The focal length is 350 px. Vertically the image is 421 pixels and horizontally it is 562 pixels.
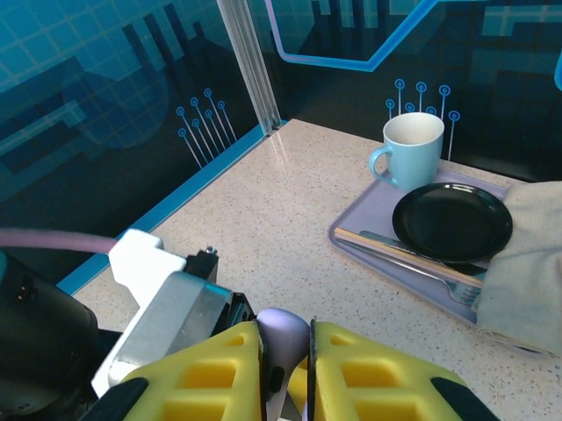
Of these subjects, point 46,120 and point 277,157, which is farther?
point 277,157

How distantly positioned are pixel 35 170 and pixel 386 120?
60.1 centimetres

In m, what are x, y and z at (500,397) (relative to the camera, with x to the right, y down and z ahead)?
(0.217, 0.182, 0.337)

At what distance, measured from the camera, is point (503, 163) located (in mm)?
525

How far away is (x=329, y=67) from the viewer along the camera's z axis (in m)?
0.635

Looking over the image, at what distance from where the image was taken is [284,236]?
0.559 m

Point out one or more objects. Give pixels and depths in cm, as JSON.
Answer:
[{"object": "cloth", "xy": [527, 263], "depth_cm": 37.8}, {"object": "pale blue cup", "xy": [413, 149], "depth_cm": 47.4}, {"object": "lavender tray", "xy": [372, 210], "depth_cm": 54.0}, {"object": "black plate", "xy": [452, 219], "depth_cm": 47.9}]

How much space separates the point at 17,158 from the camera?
1.715ft

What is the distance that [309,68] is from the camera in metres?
0.673

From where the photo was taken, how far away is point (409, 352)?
0.388m

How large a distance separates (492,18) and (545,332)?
363 mm

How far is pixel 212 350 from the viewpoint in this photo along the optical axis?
0.074 meters

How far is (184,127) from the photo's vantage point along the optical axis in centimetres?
70.9

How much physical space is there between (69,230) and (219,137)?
1.171 feet

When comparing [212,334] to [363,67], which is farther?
[363,67]

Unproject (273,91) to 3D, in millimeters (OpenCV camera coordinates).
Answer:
(-20, -284, 796)

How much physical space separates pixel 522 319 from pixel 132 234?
372 millimetres

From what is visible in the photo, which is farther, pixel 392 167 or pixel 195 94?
pixel 195 94
